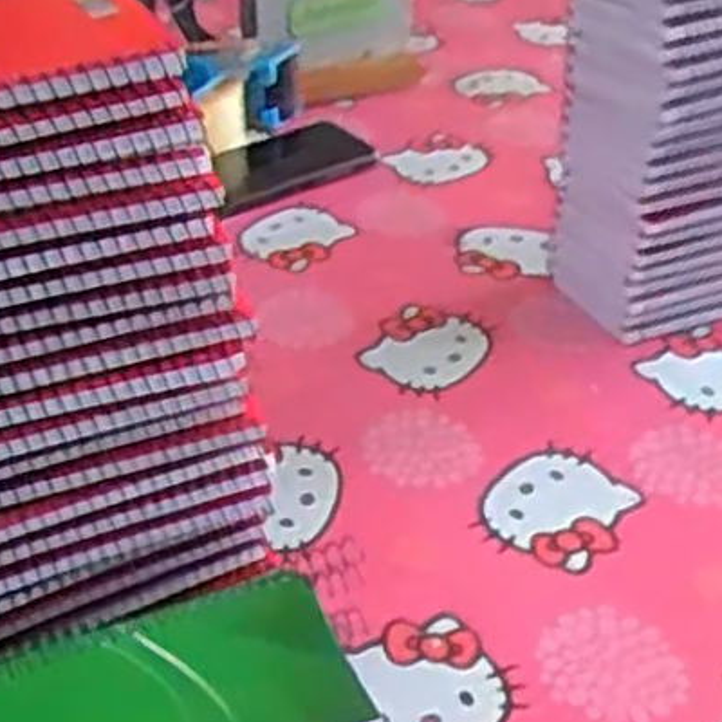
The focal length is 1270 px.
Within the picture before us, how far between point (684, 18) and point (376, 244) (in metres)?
0.280

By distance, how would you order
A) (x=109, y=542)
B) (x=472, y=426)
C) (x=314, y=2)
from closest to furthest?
(x=109, y=542), (x=472, y=426), (x=314, y=2)

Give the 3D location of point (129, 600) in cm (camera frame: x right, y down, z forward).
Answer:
(-9.4, 9.7, 51.3)

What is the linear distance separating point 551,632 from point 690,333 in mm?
268

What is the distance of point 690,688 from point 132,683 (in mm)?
255

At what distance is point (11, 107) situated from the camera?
40.6cm

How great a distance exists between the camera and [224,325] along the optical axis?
476 mm

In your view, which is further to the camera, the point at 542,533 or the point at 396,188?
the point at 396,188

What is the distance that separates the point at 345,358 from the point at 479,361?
80 mm

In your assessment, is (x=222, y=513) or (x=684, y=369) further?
(x=684, y=369)

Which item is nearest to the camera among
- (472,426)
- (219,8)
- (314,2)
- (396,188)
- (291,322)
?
(472,426)

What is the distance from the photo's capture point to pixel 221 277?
46.0 cm

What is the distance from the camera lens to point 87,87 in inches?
16.32

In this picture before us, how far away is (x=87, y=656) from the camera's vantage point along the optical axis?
45.7cm

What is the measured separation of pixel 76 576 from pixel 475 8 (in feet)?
3.052

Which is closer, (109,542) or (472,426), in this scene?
(109,542)

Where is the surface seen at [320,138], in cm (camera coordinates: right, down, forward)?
(-3.2, -17.5, 99.7)

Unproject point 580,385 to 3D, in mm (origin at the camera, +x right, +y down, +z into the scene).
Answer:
(127, 14, 745)

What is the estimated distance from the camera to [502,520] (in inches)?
25.54

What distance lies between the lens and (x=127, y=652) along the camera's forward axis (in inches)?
18.04

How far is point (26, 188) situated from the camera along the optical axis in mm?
419

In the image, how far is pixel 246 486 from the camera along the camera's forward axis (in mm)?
511

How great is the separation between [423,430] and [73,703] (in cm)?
31.2
